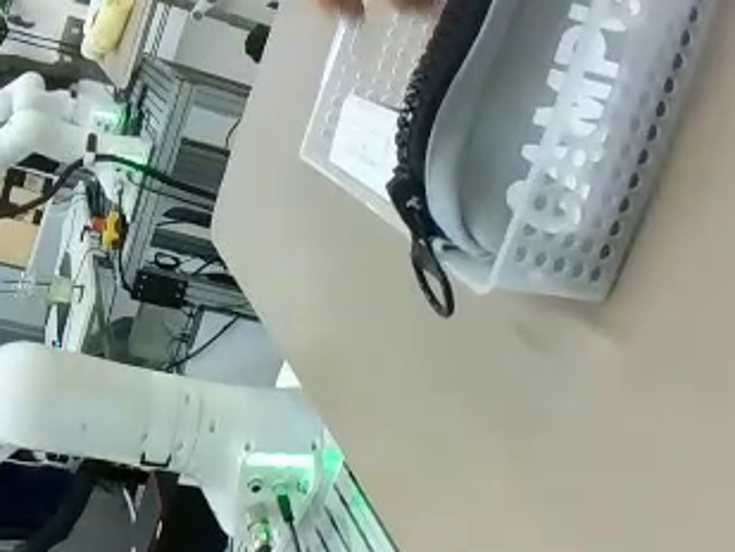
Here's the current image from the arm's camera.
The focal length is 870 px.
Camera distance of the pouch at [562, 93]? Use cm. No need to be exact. approx. 37 cm
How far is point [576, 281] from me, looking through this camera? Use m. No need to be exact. approx. 0.42 m
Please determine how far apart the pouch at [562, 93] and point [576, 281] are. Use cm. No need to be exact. approx. 10 cm
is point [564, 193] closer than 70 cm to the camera yes
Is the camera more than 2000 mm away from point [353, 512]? no
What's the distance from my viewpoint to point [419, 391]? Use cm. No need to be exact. approx. 64 cm
